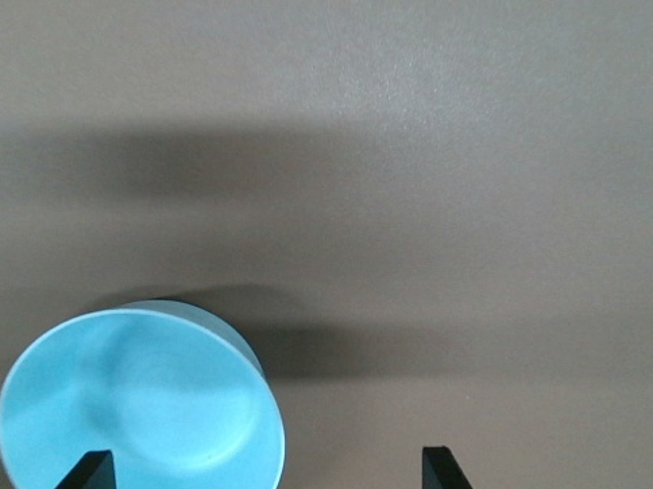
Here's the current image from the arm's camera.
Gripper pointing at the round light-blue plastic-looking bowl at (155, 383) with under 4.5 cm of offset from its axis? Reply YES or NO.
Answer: NO
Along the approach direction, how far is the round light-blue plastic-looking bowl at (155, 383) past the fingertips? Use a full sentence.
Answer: Only counting the approach direction, the round light-blue plastic-looking bowl at (155, 383) is forward of the fingertip plane by 3.5 in.
